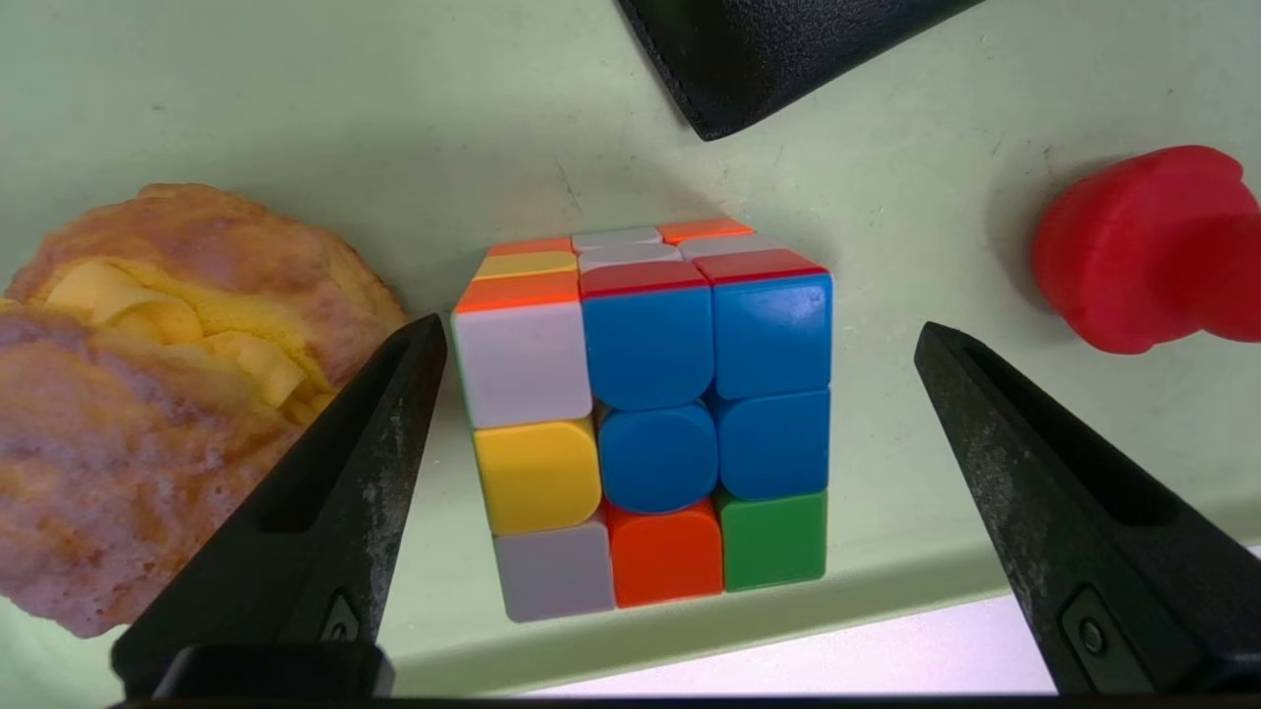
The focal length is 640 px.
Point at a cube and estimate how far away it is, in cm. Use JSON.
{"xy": [646, 418], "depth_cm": 9.7}
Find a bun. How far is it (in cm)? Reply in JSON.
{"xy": [149, 393], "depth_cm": 8.9}
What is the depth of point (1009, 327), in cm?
16.1
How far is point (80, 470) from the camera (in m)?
0.088
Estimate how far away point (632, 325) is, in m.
0.092
